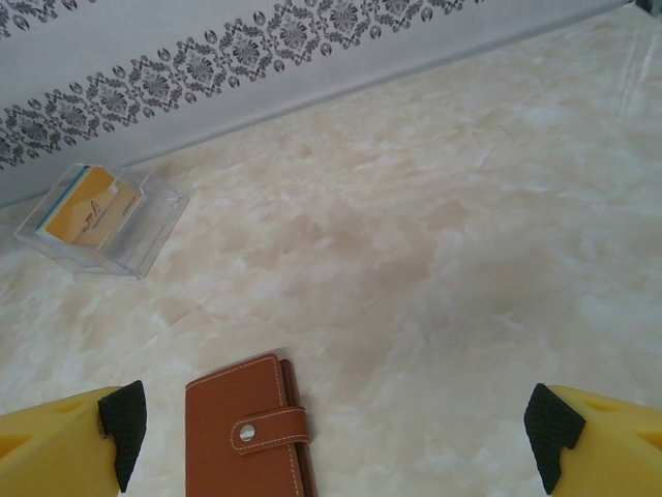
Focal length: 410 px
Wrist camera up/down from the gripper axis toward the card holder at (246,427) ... down
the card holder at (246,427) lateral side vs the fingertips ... left
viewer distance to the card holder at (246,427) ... 25 cm
